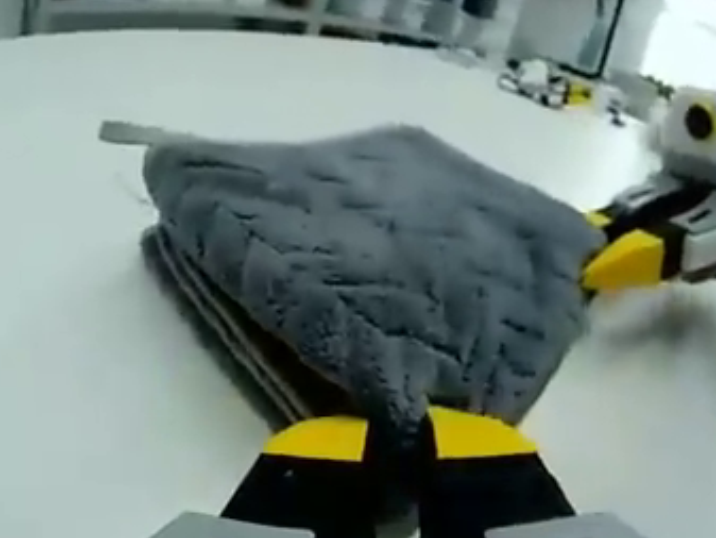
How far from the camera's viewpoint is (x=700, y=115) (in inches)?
8.63

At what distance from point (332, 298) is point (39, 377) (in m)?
0.115

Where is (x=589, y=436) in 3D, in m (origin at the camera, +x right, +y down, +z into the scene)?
(0.100, 0.077, 0.171)

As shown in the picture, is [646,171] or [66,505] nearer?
[66,505]

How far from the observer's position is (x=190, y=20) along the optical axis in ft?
7.343

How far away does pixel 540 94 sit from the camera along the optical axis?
99.4 centimetres

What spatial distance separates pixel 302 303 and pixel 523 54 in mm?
5687

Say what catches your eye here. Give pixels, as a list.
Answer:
- short strip (128, 135)
- thick grey towel (383, 245)

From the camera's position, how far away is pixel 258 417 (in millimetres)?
151

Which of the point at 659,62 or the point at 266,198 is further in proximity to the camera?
the point at 659,62

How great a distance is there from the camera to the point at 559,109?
970mm

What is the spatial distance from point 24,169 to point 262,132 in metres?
0.205

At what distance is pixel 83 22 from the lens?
5.768 ft

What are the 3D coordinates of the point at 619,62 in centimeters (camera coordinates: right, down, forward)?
(313.8, -240.6, 434.1)

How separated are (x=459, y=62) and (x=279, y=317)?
128.3 cm

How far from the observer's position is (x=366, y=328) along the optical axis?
125 mm

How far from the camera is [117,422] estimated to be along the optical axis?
0.132 meters

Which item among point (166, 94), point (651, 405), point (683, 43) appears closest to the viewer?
point (651, 405)
